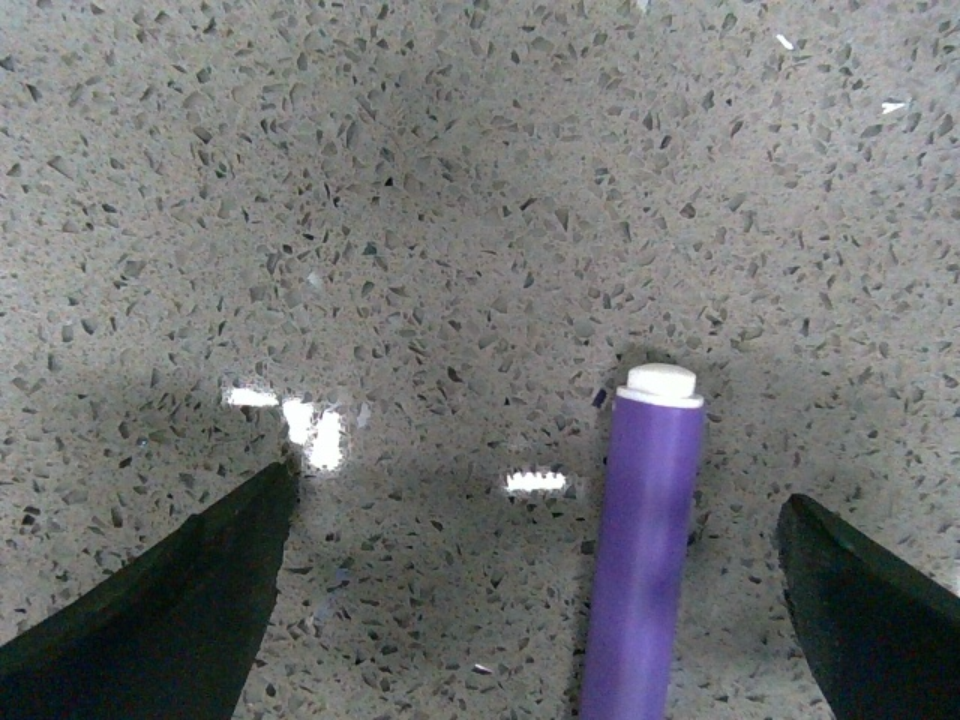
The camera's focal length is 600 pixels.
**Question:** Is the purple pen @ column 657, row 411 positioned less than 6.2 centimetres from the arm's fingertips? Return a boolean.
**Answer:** True

